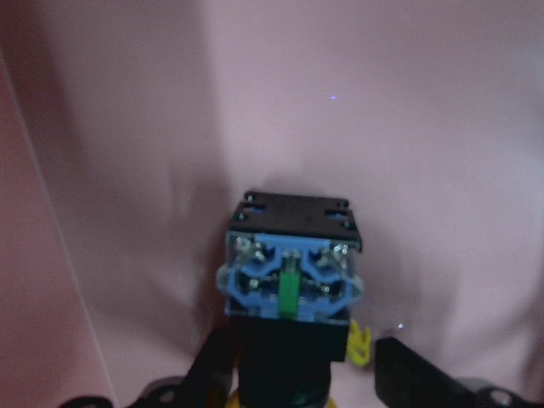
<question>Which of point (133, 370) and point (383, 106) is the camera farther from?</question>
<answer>point (133, 370)</answer>
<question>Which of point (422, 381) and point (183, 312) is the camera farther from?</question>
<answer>point (183, 312)</answer>
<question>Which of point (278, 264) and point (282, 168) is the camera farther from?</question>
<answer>point (282, 168)</answer>
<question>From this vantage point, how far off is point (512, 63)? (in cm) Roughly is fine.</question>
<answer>10 centimetres</answer>
